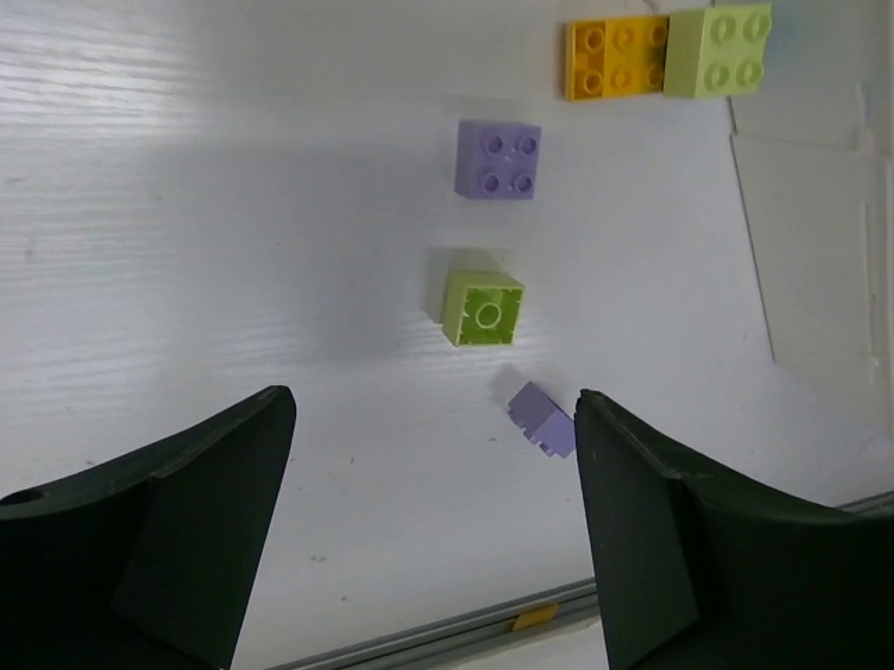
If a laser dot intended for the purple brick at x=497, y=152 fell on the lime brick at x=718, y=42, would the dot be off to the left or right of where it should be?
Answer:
Right.
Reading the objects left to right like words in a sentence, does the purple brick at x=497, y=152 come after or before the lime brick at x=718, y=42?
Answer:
Before.
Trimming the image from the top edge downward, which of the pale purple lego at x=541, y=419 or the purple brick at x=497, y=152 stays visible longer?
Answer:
The pale purple lego.
